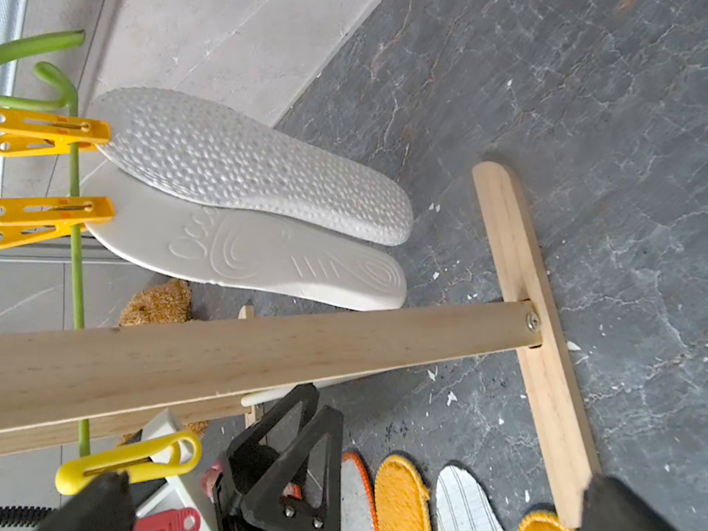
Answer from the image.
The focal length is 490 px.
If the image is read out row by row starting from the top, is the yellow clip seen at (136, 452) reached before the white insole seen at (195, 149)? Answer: no
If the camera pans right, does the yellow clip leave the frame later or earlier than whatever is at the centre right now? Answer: earlier
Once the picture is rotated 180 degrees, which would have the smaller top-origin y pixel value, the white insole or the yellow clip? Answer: the yellow clip
